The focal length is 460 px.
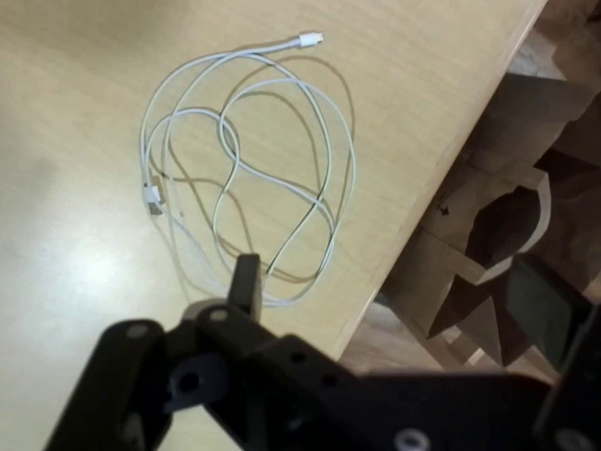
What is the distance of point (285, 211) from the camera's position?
0.437 m

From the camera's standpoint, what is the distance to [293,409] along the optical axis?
0.275ft

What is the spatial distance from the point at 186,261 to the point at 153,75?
0.544 feet

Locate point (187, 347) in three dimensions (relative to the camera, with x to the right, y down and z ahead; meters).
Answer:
(-0.028, 0.030, 0.112)

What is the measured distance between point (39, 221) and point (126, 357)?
0.338 m

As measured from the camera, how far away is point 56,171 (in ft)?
1.222

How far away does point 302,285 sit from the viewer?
47.1 centimetres

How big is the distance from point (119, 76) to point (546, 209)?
35.7 centimetres

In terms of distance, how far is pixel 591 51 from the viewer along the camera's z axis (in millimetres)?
1382

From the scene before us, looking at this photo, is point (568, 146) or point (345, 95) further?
point (568, 146)

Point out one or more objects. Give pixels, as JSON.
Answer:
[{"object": "cable", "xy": [237, 157]}]

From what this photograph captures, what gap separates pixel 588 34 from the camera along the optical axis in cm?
135.6

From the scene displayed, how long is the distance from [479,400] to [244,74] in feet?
1.134

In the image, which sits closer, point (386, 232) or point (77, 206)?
point (77, 206)

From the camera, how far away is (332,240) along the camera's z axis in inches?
18.09

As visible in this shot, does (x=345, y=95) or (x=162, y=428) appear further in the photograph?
(x=345, y=95)

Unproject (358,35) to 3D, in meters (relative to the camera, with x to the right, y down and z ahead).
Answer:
(0.050, -0.164, 0.396)

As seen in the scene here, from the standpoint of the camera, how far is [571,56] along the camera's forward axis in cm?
136.7
